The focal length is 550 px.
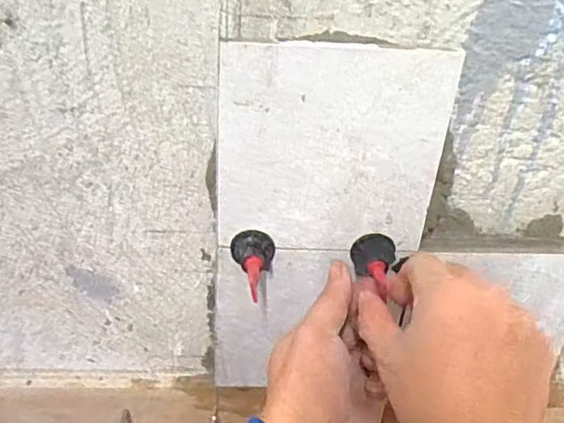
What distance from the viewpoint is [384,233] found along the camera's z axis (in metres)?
0.399

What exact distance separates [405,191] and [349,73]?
94 mm

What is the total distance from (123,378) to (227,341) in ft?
0.342

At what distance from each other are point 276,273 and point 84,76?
0.190 meters

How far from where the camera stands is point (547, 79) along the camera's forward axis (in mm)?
367

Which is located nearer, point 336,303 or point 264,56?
point 264,56

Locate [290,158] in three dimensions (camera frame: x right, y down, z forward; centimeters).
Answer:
(0.6, -3.5, 36.5)

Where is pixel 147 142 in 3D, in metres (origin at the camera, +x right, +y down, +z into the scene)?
(-0.091, -0.047, 0.374)

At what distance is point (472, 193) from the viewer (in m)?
0.410

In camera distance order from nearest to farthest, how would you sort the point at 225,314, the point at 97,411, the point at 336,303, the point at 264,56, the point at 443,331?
the point at 443,331 → the point at 264,56 → the point at 336,303 → the point at 225,314 → the point at 97,411

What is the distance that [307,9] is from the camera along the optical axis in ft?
1.097

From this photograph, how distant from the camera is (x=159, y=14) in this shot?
332mm

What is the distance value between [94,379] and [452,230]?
324 millimetres

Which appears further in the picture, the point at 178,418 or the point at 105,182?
the point at 178,418

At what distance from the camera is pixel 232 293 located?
1.390 feet

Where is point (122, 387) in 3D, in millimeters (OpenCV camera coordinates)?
(-138, 152, 473)

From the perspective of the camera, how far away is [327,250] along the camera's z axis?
0.405 metres

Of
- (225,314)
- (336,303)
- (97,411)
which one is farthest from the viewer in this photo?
(97,411)

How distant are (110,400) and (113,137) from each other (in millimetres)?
240

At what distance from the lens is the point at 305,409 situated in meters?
0.316

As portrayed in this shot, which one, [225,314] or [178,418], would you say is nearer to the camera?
[225,314]

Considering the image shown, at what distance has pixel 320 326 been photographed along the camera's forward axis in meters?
0.345

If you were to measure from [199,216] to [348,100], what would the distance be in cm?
14.0
